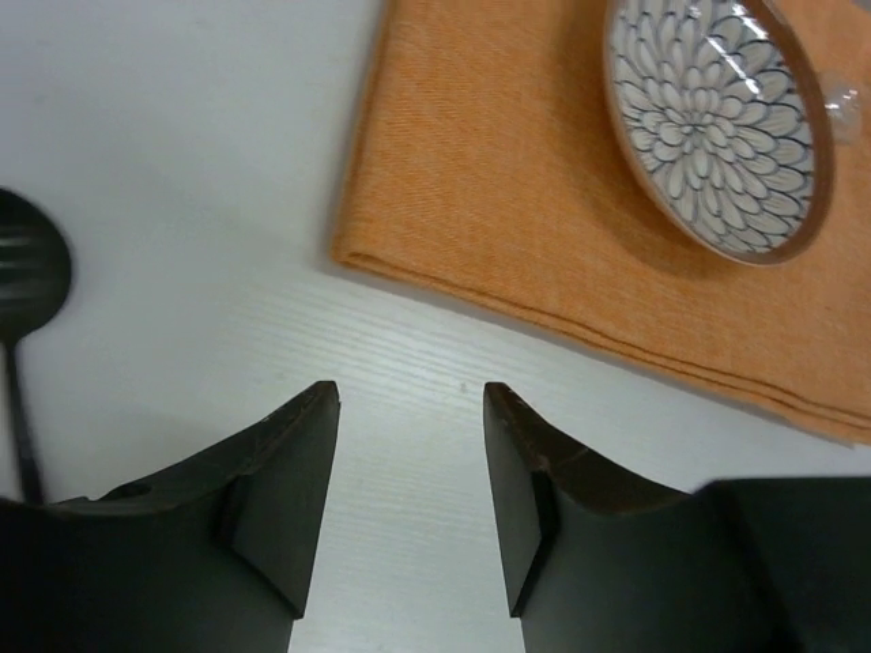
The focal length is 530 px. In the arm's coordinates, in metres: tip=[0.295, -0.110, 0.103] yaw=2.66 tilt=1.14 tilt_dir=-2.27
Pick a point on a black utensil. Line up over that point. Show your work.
Black utensil: pixel (27, 272)
Spot straight below the gripper: (335, 411)
Offset right in the image: about -0.114 m
Offset up in the image: about 0.045 m
Image right, in the arm's axes = (cos(yaw), sin(yaw)) = (cos(2.66), sin(2.66)) = (-0.886, 0.463)
Image up, in the arm's axes = (-sin(yaw), cos(yaw)) = (-0.463, -0.886)
Move = offset right * image right + offset up * image up = -0.114 * (-0.886, 0.463) + 0.045 * (-0.463, -0.886) = (0.080, -0.093) m
Goal = tip + move = (0.295, -0.110) + (0.080, -0.093) = (0.375, -0.203) m
Length of the move = sqrt(0.080^2 + (-0.093)^2) = 0.123 m
Already lined up (within 0.02 m)? 0.123 >= 0.02, so no
